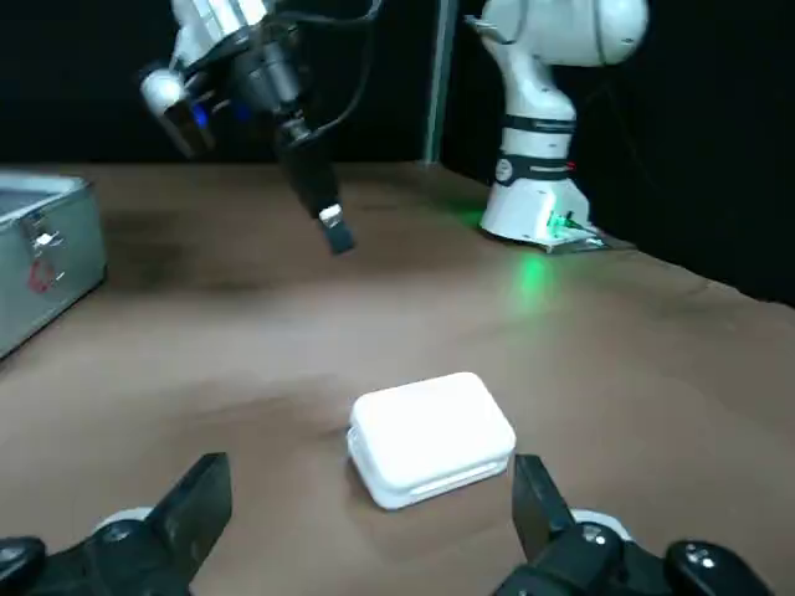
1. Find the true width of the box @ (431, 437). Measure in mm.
approx. 77 millimetres
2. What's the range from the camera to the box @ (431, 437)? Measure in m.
approx. 0.327 metres
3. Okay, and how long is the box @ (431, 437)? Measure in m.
approx. 0.111 metres
